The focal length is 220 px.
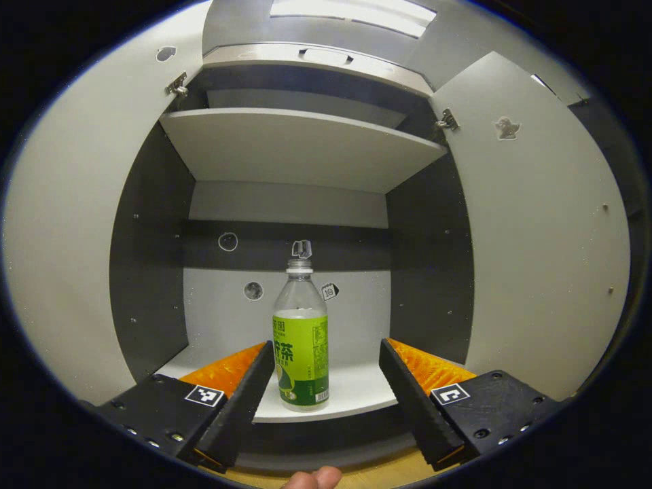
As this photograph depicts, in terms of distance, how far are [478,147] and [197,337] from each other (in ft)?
2.156

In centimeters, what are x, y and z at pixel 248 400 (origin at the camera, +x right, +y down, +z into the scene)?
(-4.1, 9.3, 8.0)

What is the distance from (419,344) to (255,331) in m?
0.346

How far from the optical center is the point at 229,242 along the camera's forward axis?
419 mm

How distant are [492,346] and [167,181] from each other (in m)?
0.575

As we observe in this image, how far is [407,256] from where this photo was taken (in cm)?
44.6

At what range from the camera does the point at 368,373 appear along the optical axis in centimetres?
31.1

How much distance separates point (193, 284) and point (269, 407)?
315 mm

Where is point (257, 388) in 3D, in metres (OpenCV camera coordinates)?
(-0.041, 0.098, 0.098)

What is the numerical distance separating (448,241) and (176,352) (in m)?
0.543

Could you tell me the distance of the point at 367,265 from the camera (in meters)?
0.495

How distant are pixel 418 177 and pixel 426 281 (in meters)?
0.243

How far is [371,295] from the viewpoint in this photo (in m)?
0.489

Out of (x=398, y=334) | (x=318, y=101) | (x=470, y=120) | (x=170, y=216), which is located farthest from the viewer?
(x=398, y=334)

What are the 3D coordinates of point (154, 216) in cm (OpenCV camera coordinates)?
(-25.8, -4.8, 24.9)

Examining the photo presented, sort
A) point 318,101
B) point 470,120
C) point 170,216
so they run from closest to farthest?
1. point 470,120
2. point 170,216
3. point 318,101

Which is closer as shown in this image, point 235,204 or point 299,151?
point 299,151

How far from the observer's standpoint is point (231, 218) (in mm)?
430

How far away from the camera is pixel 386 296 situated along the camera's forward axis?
0.500m

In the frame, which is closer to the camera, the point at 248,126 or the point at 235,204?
the point at 248,126

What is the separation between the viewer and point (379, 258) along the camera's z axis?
506 mm

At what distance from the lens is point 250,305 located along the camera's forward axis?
0.412 metres

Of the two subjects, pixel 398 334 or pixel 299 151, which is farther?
pixel 398 334
